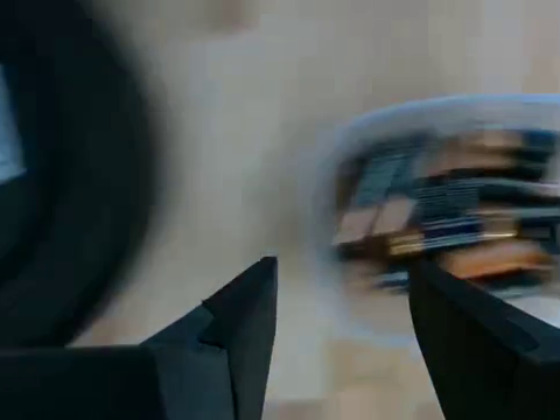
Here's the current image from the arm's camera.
### Along the viewing direction, how far away is the batteries near (456, 216) in metres?
0.163

### what depth is pixel (324, 212) at
Report lengths in metres.
0.184

### How far would I have to move to get from the batteries near (456, 216) to pixel (511, 156) in a straight line in metres?
0.040

### Let me know whether pixel (158, 95) is farther from the camera than 0.09 m. True or false?
True

### depth from camera for pixel (100, 107)
Report lengths in metres.
0.181

